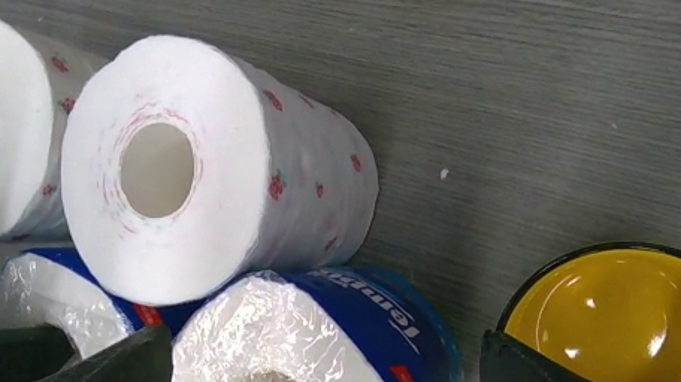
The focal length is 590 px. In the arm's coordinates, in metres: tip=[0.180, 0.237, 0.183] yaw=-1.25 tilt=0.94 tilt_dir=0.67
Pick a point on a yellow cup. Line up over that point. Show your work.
Yellow cup: pixel (647, 321)
Where the gripper would land: (464, 308)
Offset right in the image: about 0.083 m
Offset up in the image: about -0.002 m
Image right, in the arm's axes = (cos(yaw), sin(yaw)) = (cos(-1.25), sin(-1.25)) = (0.315, -0.949)
Image up, in the arm's axes = (-sin(yaw), cos(yaw)) = (0.949, 0.315)
Move = offset right * image right + offset up * image up = 0.083 * (0.315, -0.949) + (-0.002) * (0.949, 0.315) = (0.024, -0.079) m
New position = tip + move = (0.180, 0.237) + (0.024, -0.079) = (0.204, 0.158) m
Length of the move = sqrt(0.024^2 + (-0.079)^2) = 0.083 m
Already lined up (within 0.02 m)? 0.083 >= 0.02, so no
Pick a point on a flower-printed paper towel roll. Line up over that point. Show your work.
Flower-printed paper towel roll: pixel (205, 172)
Where the gripper would land: (464, 308)
Offset right in the image: about -0.073 m
Offset up in the image: about 0.057 m
Image right, in the arm's axes = (cos(yaw), sin(yaw)) = (cos(-1.25), sin(-1.25)) = (0.315, -0.949)
Image up, in the arm's axes = (-sin(yaw), cos(yaw)) = (0.949, 0.315)
Move = offset right * image right + offset up * image up = -0.073 * (0.315, -0.949) + 0.057 * (0.949, 0.315) = (0.031, 0.087) m
New position = tip + move = (0.180, 0.237) + (0.031, 0.087) = (0.211, 0.324) m
Length of the move = sqrt(0.031^2 + 0.087^2) = 0.092 m
Already lined up (within 0.02 m)? 0.092 >= 0.02, so no
